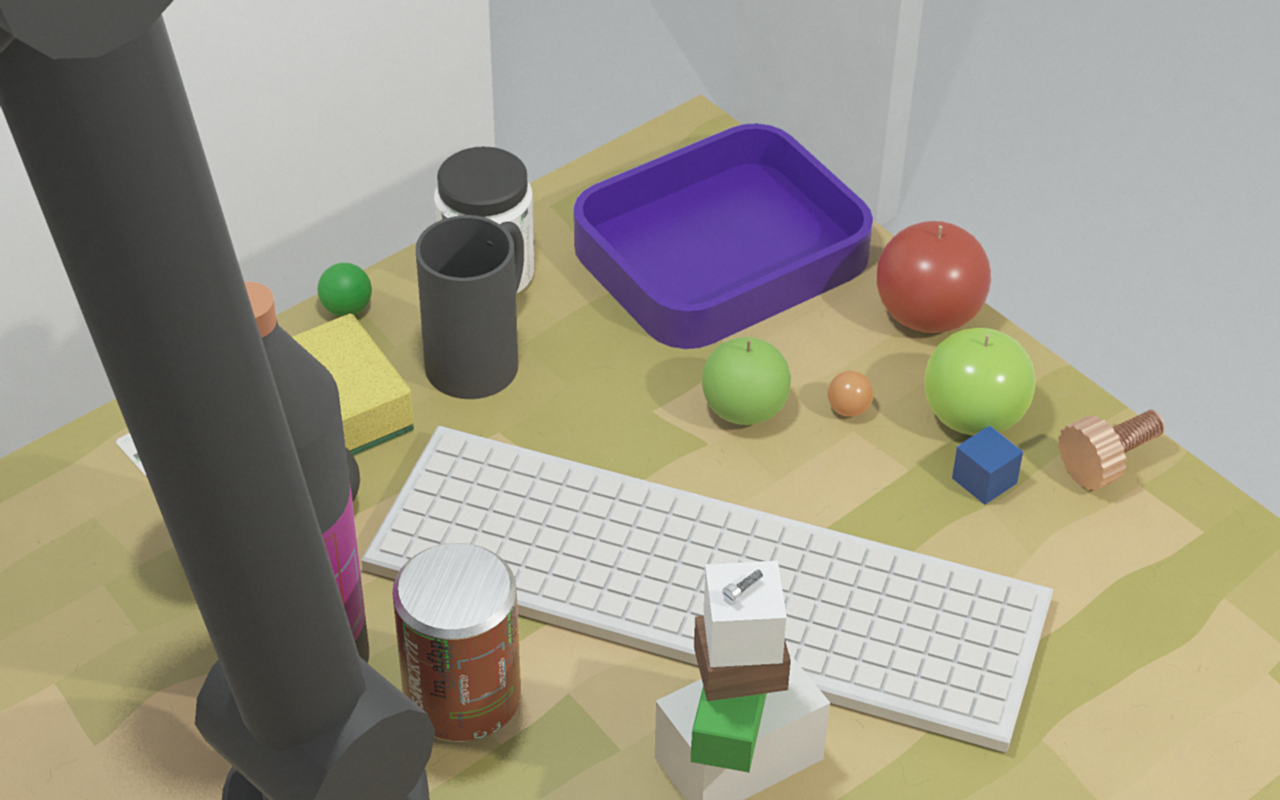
what is distance of the ball at (850, 393) to the camera 1.59m
Would a 0.1m slot accommodate the tray widthwise? Write 1 for yes and 0 for no. 0
Work out how far the keyboard is from the camera's viewpoint. 1.49m
